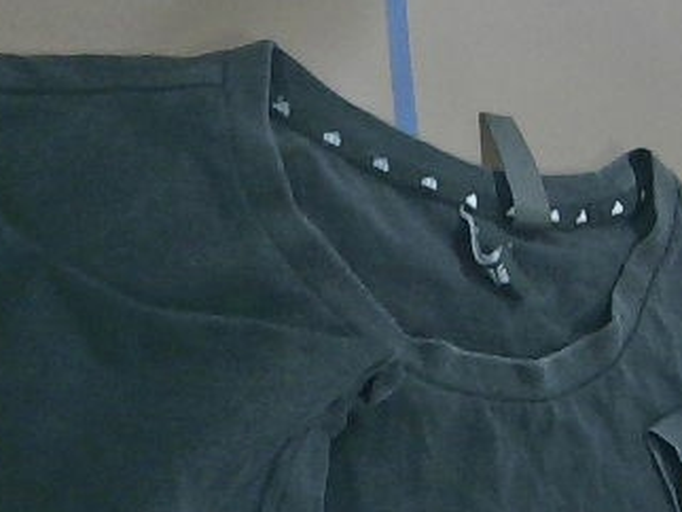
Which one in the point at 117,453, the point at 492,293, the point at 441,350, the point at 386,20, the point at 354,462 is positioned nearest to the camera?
the point at 117,453

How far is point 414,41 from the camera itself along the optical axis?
0.397 m

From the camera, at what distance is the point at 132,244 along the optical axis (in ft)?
0.983

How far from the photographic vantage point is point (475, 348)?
34.8 centimetres

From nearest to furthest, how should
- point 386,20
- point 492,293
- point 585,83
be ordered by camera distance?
point 492,293
point 386,20
point 585,83

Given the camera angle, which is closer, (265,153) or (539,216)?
(265,153)

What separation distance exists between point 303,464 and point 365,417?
2.7 cm

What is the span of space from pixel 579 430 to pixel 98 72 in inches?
8.17

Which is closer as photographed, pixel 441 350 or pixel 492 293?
pixel 441 350

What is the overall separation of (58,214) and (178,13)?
0.094m

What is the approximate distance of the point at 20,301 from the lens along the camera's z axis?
27.7 centimetres

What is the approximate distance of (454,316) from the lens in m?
0.348

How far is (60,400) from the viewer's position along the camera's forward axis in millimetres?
273

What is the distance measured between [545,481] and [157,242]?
0.156 meters

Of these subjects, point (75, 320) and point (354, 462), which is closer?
point (75, 320)

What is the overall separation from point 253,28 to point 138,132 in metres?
0.070

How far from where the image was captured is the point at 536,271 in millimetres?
376

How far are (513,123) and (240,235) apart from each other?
14.3 cm

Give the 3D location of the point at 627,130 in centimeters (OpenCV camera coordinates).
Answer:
(13.1, -5.8, 44.3)

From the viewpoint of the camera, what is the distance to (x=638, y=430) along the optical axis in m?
0.371

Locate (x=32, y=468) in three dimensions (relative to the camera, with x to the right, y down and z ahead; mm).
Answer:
(-80, 55, 263)

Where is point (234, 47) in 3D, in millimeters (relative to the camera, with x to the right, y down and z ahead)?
(-37, -73, 348)

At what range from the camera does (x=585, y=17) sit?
460 millimetres
